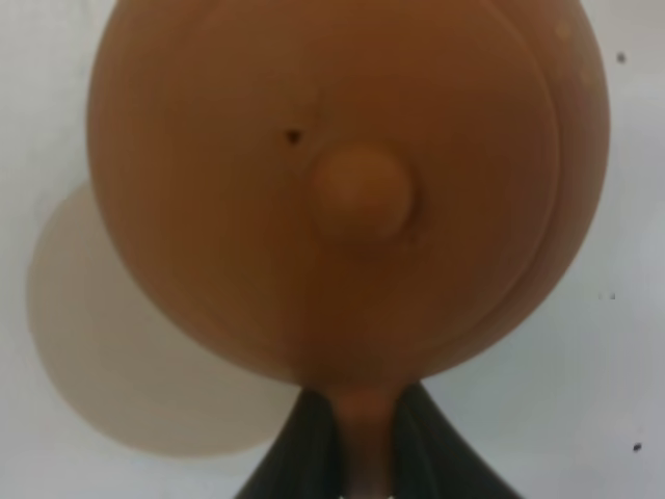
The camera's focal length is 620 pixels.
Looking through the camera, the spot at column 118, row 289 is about 8.7 inches away.
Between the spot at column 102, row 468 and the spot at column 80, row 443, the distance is 0.5 inches.
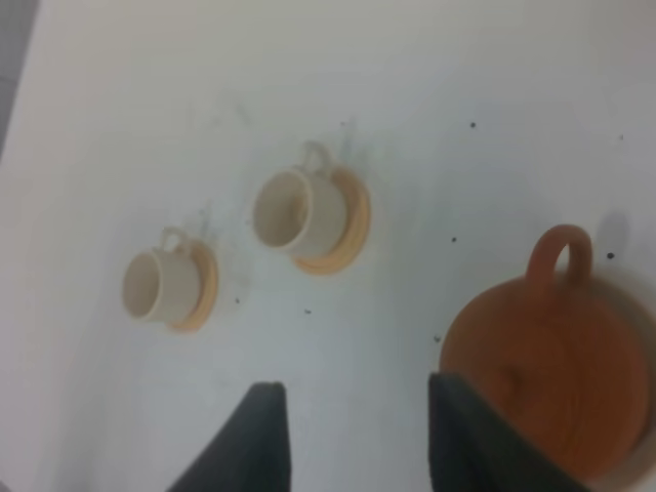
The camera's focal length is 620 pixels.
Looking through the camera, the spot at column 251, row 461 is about 3.7 inches away.
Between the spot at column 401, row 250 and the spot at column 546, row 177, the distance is 3.7 inches.
